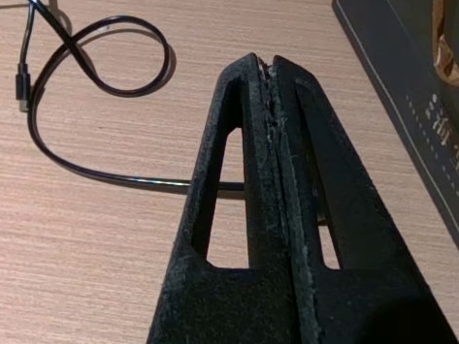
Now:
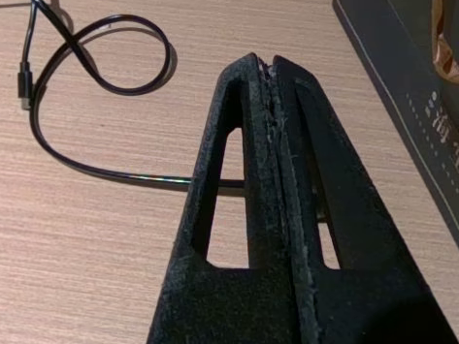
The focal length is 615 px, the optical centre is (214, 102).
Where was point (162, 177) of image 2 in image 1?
[160, 180]
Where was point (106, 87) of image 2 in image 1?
[104, 89]
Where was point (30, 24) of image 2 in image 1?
[28, 26]
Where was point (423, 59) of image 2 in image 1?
[424, 61]
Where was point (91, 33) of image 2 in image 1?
[89, 34]
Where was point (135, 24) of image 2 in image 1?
[133, 25]
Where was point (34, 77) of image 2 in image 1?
[32, 78]
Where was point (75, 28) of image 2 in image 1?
[73, 29]
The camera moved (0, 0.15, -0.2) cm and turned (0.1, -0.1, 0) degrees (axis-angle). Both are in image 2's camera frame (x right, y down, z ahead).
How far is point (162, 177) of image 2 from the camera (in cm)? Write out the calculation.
Same point in image 1: (160, 180)
Lens distortion: small
Corrected for the turn = (160, 180) rotated by (-0.1, 0.1, 0) degrees = (161, 181)
Shift in y = 181 - 177 = 4 px, too small to triangulate
Estimated depth ≈ 33.7 cm
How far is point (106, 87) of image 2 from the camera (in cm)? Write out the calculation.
Same point in image 1: (104, 89)
Lens distortion: small
Corrected for the turn = (104, 89) rotated by (-0.1, 0.1, 0) degrees = (105, 90)
Shift in y = 90 - 87 = 3 px, too small to triangulate
Estimated depth ≈ 38.2 cm
